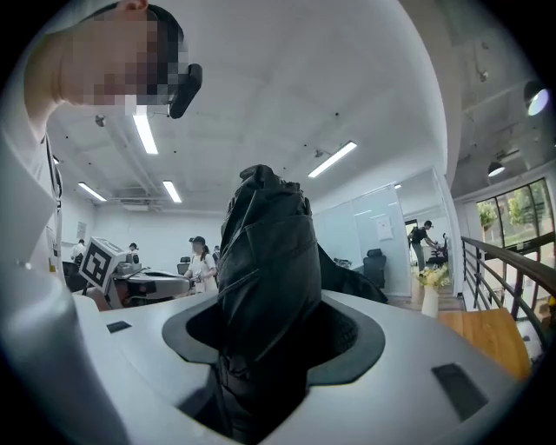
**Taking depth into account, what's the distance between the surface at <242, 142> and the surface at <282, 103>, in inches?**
About 46.9 in apart.

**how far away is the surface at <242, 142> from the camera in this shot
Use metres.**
It's 2.639 m away.

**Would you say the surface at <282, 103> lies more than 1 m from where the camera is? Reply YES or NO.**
YES

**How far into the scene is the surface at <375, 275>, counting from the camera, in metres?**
Approximately 2.211 m.

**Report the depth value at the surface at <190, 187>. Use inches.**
That's 152.0 in.

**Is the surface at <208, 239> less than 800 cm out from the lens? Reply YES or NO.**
YES

